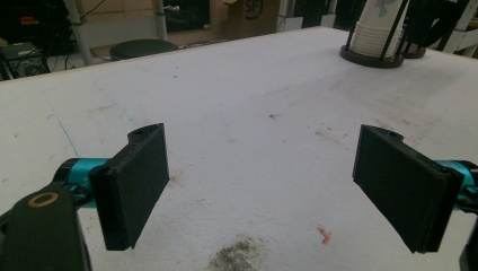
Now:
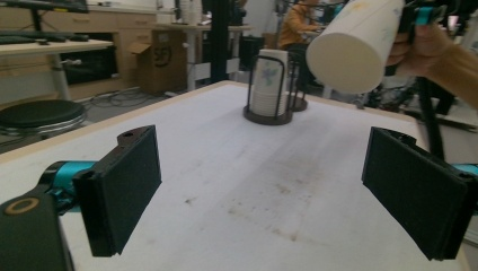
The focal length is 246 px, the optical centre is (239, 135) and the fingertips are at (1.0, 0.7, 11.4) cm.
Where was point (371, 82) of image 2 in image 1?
out of view
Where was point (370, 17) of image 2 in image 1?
out of view
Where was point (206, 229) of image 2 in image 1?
[290, 142]
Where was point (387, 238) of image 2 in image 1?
out of view
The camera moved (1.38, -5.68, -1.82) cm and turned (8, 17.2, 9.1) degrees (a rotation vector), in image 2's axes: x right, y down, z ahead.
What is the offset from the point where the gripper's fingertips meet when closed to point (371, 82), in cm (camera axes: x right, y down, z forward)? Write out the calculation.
Match in image 1: out of view, so can't triangulate
Depth ≈ 21.6 cm
Right of the camera = (x - centre x) · depth / focal length = (371 - 239) · 21.6 / 246 = 11.6 cm
Down from the camera = (y - centre y) · depth / focal length = (82 - 135) · 21.6 / 246 = -4.7 cm
From the fingertips = (right, down, depth) - fingertips = (11.6, -4.7, 21.6) - (1.0, 0.7, 11.4) = (10.6, -5.4, 10.2) cm
If I closed now, would that point be between the fingertips? no
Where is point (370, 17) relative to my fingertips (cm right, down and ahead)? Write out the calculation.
Match in image 1: out of view, so can't triangulate
Depth ≈ 20.2 cm
Right of the camera ≈ 10.9 cm
Down from the camera ≈ -9.8 cm
From the fingertips = (right, down, depth) - fingertips = (10.9, -9.8, 20.2) - (1.0, 0.7, 11.4) = (9.9, -10.5, 8.8) cm
If I closed now, would that point be between the fingertips? no
